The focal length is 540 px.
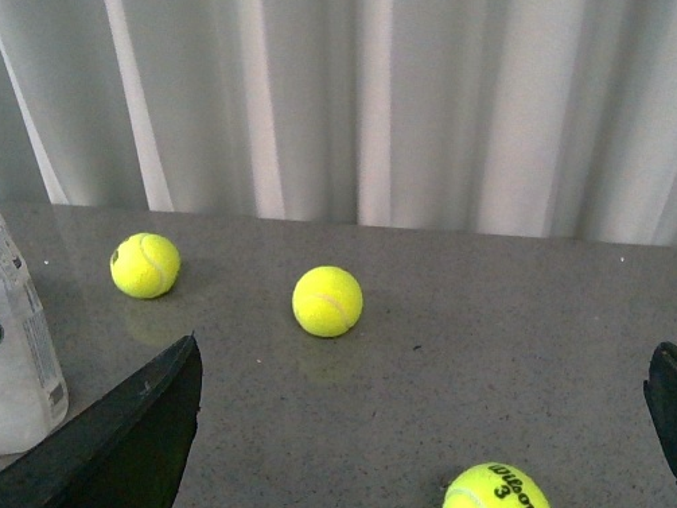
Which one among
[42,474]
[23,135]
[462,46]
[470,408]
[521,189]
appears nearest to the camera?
[42,474]

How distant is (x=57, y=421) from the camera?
43.5 centimetres

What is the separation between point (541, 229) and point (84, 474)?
2.232 feet

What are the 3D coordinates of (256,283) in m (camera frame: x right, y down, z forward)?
(-0.091, 0.033, 0.607)

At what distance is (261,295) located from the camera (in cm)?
58.7

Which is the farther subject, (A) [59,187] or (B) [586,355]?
(A) [59,187]

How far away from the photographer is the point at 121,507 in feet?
0.255

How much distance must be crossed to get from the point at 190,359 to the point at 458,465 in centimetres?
35.6

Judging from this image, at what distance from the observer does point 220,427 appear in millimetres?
440

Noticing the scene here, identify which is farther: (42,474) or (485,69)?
(485,69)

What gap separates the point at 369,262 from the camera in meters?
0.640

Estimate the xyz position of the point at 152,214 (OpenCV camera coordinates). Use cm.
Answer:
(-25.2, -5.4, 74.4)

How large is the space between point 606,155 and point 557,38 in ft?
0.583

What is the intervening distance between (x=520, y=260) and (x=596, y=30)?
0.272m

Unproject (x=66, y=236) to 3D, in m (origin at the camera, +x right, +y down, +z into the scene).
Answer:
(-0.344, -0.023, 0.698)

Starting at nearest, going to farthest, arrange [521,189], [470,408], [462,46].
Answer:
1. [470,408]
2. [462,46]
3. [521,189]

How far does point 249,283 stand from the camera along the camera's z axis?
0.607 m

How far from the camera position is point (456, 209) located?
0.719 m

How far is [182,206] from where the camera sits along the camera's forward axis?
75.2 centimetres

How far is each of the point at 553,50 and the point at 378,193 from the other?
10.44 inches

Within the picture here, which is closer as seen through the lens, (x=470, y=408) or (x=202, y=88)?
(x=470, y=408)

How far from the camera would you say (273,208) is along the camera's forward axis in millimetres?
734

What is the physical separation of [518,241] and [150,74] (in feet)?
1.622
